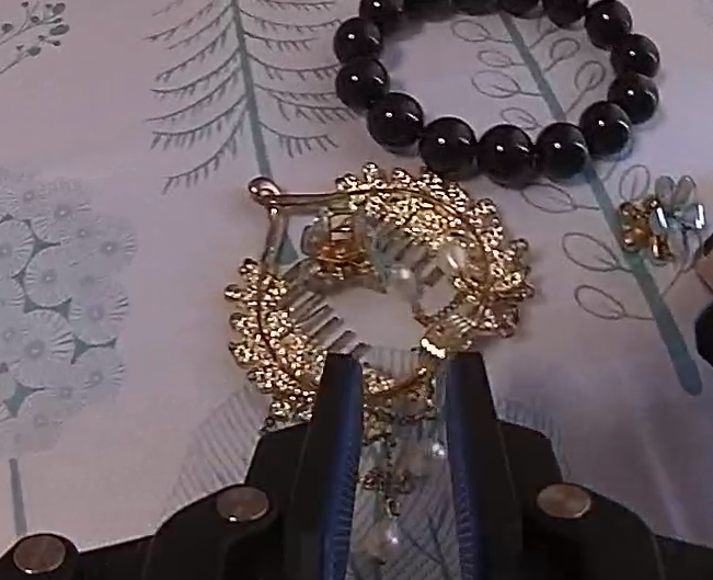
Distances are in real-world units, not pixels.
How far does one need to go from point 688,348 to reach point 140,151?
159 millimetres

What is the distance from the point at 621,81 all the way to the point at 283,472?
0.477 feet

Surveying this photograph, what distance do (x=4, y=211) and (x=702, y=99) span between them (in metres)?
0.217

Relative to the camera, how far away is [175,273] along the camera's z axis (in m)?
0.171

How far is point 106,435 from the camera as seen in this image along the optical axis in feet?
0.511

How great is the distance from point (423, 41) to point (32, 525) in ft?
0.581

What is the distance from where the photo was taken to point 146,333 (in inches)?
6.50

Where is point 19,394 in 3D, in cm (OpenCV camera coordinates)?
(-8.8, 3.0, 16.0)

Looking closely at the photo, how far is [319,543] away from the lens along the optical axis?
77 millimetres

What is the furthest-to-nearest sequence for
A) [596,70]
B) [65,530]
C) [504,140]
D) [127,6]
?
[127,6], [596,70], [504,140], [65,530]

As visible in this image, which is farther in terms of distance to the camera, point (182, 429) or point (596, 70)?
point (596, 70)

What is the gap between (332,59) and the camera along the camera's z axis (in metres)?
0.196

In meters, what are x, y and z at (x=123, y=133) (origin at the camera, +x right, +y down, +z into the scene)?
(-0.070, -0.045, 0.189)

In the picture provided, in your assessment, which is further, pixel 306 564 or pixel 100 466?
pixel 100 466

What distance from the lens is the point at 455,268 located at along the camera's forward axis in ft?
0.530

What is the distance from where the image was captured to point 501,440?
0.093 m

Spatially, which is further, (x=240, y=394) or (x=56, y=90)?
(x=56, y=90)

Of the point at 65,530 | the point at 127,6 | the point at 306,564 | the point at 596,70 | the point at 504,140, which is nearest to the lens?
the point at 306,564

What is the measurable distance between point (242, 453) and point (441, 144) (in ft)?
0.299

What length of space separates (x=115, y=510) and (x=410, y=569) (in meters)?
0.069

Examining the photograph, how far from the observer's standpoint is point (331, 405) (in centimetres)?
10.3

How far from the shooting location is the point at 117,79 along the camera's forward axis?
0.197 metres

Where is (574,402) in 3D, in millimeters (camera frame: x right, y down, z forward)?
(51, 28, 153)
